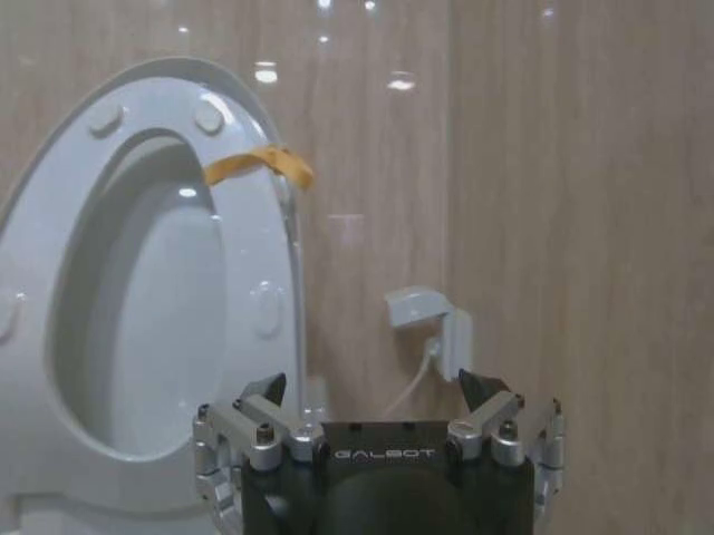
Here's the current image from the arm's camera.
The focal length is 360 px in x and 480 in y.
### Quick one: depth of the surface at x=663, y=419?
11.6 inches

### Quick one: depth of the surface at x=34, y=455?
14.5 inches

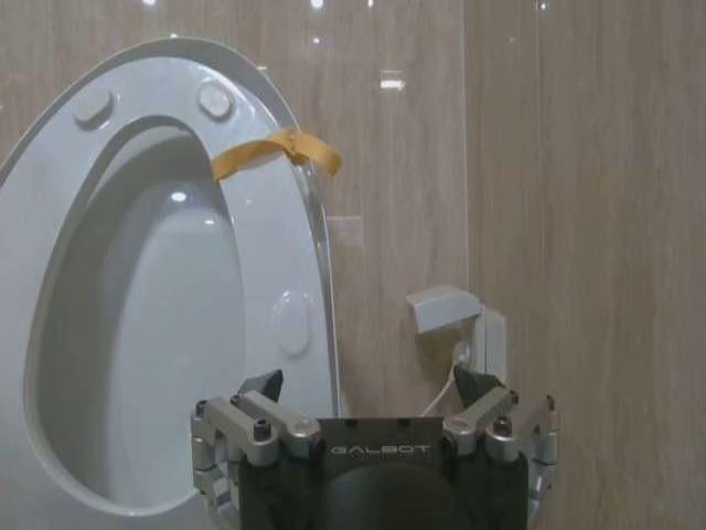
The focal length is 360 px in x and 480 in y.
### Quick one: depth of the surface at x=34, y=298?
13.0 inches

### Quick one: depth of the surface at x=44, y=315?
13.1 inches

